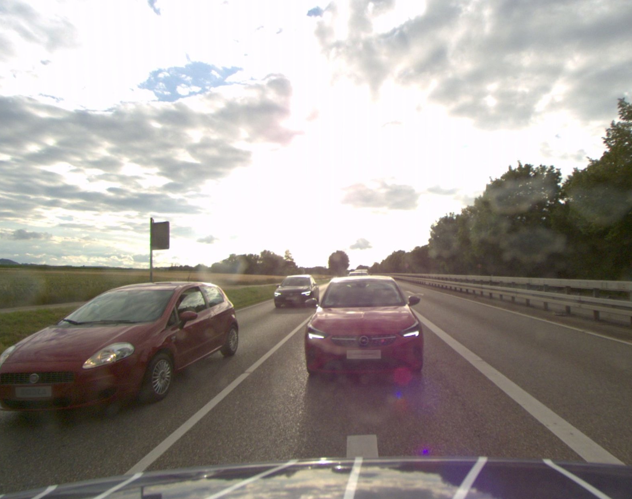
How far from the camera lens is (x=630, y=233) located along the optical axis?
20.2 metres

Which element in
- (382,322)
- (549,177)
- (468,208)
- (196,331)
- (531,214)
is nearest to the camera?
(382,322)

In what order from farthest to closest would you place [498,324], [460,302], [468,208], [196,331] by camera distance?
[468,208] → [460,302] → [498,324] → [196,331]

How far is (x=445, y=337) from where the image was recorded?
8.46 meters

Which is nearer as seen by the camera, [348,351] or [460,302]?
[348,351]

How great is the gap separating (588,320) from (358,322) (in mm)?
8522

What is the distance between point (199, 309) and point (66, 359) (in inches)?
85.0

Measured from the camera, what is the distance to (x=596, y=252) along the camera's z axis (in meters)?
27.5

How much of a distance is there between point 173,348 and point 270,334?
17.0 ft

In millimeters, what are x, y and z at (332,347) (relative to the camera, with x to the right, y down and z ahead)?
(237, 1271, 4672)

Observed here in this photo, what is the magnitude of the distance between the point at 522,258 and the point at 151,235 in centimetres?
3785

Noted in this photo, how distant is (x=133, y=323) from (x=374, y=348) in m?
4.01

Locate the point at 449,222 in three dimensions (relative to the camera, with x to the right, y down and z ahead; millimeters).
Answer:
(26352, -5102, 69696)

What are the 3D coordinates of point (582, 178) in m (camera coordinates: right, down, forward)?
(16.93, -4.52, 21.71)

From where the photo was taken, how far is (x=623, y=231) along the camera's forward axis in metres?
20.2

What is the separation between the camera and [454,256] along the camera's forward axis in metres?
65.0

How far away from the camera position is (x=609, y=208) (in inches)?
822

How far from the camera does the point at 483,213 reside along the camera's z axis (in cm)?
4387

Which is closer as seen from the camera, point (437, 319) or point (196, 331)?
point (196, 331)

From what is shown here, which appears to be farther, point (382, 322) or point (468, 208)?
point (468, 208)

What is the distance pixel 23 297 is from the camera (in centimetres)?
1740

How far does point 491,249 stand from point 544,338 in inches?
1519

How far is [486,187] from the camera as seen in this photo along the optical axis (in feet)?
139
